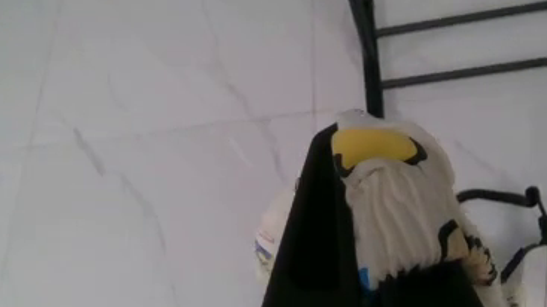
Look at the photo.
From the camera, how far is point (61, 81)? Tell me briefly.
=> 137.2 cm or so.
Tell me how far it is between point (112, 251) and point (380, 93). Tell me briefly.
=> Roughly 70.8 cm.
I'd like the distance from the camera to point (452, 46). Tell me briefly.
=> Maybe 107.0 cm.
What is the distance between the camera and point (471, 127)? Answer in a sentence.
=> Its depth is about 99.7 cm.
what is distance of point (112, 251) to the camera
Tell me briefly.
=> Estimated at 114.0 cm.
